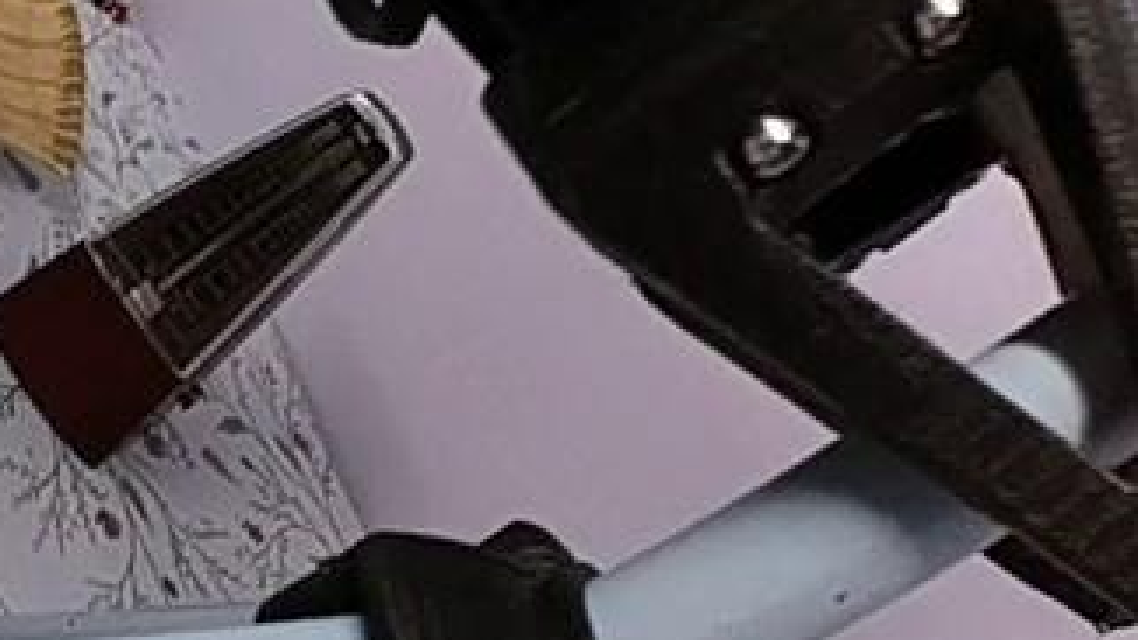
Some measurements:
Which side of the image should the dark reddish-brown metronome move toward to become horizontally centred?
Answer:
right
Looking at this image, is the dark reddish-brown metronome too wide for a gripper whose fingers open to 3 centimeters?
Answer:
yep
